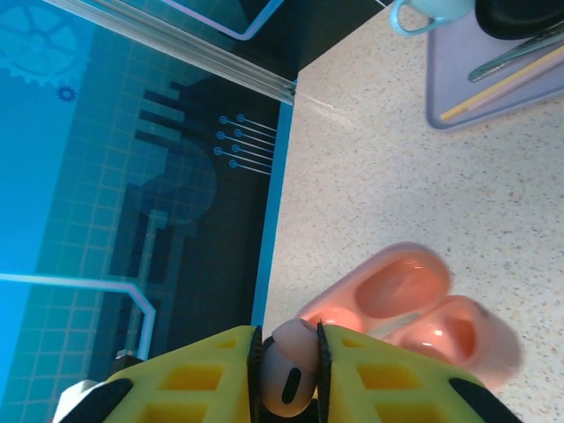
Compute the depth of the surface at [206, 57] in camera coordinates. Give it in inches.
About 29.1 inches
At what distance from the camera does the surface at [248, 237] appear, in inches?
About 30.7 inches
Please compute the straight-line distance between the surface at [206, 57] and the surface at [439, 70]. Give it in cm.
About 49.6 centimeters
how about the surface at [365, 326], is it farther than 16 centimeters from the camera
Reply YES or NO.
NO
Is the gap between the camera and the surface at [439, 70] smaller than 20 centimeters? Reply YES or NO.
NO
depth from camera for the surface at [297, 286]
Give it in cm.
About 62.2 centimeters
